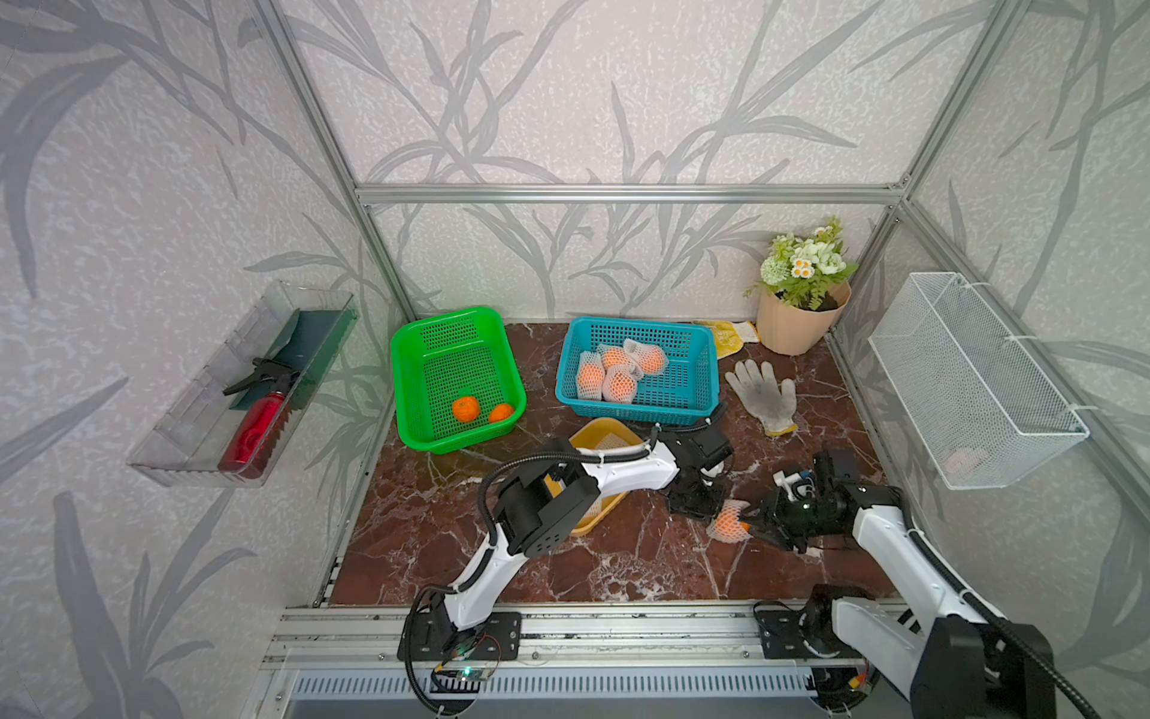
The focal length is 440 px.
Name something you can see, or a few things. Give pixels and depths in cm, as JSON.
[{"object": "netted orange back middle", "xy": [652, 360], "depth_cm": 105.6}, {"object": "yellow dotted work glove", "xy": [731, 337], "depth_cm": 118.6}, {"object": "teal plastic basket", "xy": [688, 389], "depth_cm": 109.2}, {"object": "green plastic basket", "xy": [428, 356], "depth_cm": 114.2}, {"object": "dark green trowel", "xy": [308, 346], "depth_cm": 74.7}, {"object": "netted orange large", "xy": [590, 377], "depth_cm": 102.0}]
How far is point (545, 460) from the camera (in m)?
0.55
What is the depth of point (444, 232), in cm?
105.2
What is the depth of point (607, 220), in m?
1.04
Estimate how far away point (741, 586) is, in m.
0.81
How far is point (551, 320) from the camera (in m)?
1.26
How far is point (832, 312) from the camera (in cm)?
101.8
